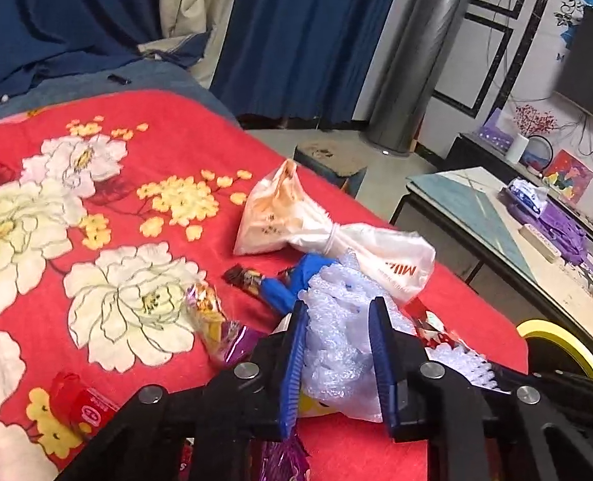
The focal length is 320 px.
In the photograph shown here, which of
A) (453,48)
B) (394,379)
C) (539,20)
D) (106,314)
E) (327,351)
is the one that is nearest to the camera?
(394,379)

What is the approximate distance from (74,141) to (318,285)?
1.265ft

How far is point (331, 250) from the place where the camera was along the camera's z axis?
25.6 cm

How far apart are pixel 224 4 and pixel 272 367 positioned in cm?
168.9

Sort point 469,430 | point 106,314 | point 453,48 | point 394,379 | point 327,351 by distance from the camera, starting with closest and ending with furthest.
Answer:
1. point 469,430
2. point 394,379
3. point 327,351
4. point 106,314
5. point 453,48

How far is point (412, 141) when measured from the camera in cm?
242.6

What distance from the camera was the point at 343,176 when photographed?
4.169 feet

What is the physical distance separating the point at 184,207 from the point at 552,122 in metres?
2.286

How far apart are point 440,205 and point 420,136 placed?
1890mm

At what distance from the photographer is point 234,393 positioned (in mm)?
69

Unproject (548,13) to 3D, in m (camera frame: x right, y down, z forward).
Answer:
(1.697, -1.628, 1.232)

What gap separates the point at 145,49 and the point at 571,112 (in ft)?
8.241

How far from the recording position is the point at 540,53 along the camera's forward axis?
141.8 cm

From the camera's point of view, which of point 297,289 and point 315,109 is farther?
point 315,109

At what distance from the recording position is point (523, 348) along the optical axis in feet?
0.812

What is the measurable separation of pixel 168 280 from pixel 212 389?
0.168 m

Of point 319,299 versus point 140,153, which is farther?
point 140,153

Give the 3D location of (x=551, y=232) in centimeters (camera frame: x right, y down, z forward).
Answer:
(87.2, -2.7, 83.5)

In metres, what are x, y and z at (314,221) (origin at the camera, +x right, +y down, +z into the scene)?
(0.014, -0.016, 0.260)

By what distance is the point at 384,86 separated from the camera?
85.04 inches

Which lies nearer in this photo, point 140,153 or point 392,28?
point 140,153

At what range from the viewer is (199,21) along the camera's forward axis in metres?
1.181

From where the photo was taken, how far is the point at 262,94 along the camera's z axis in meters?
1.808
